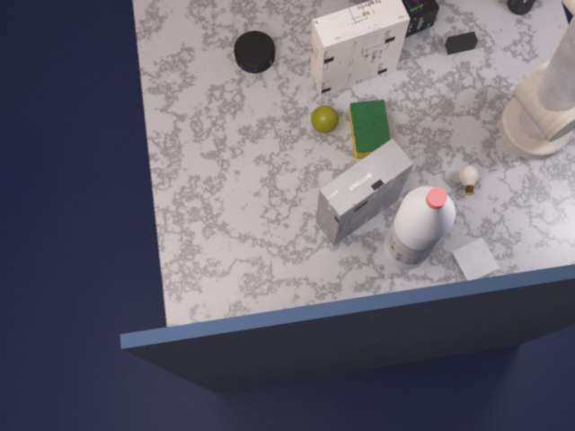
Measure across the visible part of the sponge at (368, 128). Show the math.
Actual size: about 7.1 cm
Opposite edges: (352, 131), (387, 126)
Apparent size = sqrt((387 - 352)^2 + (131 - 126)^2) = 35 px
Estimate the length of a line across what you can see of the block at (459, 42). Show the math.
Actual size: about 6.5 cm
Opposite edges: (445, 46), (476, 39)
Apparent size = sqrt((476 - 445)^2 + (46 - 39)^2) = 32 px
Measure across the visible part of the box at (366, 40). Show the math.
Actual size: about 19.6 cm
Opposite edges: (311, 59), (406, 28)
Apparent size = sqrt((406 - 311)^2 + (59 - 28)^2) = 100 px
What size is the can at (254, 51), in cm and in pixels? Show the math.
Actual size: about 8.9 cm
Opposite edges: (254, 30), (254, 73)
Apparent size = 73 - 30 = 43 px
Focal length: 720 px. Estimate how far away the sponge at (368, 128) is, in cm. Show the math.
Depth = focal length * actual size / apparent size = 720 * 7.1 / 35 = 146.1 cm
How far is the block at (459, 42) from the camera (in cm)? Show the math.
Depth = focal length * actual size / apparent size = 720 * 6.5 / 32 = 146.2 cm
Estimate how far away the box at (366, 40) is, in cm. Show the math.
Depth = focal length * actual size / apparent size = 720 * 19.6 / 100 = 141.1 cm
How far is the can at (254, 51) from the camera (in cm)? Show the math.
Depth = focal length * actual size / apparent size = 720 * 8.9 / 43 = 149.0 cm
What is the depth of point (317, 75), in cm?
143.1
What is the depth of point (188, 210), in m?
1.408
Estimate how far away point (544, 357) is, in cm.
215.6
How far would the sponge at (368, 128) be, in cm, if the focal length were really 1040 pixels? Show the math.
Depth = focal length * actual size / apparent size = 1040 * 7.1 / 35 = 211.0 cm
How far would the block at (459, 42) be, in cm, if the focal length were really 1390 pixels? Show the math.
Depth = focal length * actual size / apparent size = 1390 * 6.5 / 32 = 282.3 cm
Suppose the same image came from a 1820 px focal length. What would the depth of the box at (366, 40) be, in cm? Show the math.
Depth = focal length * actual size / apparent size = 1820 * 19.6 / 100 = 356.7 cm
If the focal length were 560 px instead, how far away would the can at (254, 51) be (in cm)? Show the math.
Depth = focal length * actual size / apparent size = 560 * 8.9 / 43 = 115.9 cm
